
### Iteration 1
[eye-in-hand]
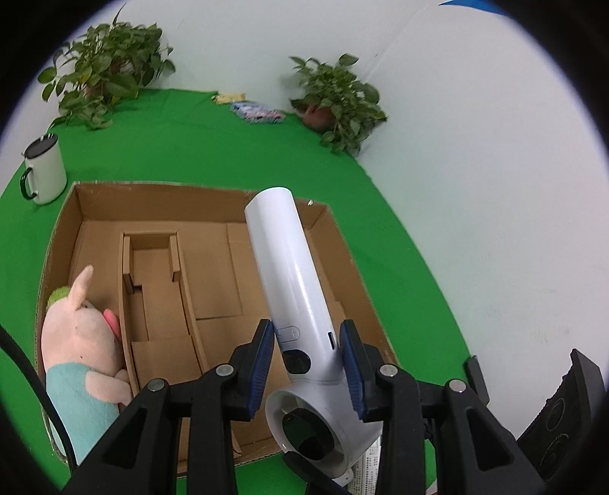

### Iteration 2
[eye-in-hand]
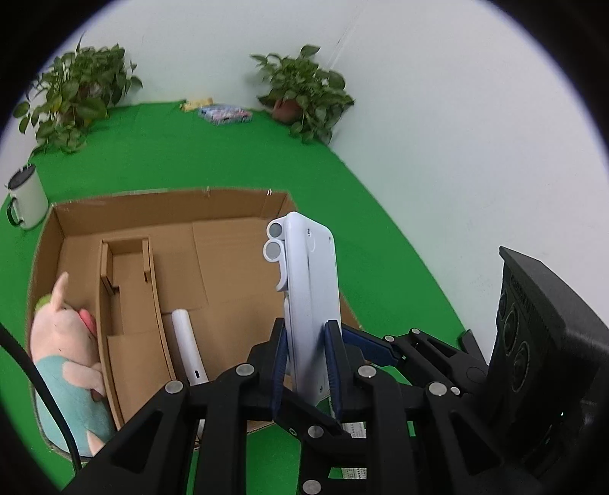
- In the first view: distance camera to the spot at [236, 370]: 76 millimetres
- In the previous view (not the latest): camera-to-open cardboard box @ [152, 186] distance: 256 millimetres
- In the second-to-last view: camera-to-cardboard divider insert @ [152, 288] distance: 224 millimetres
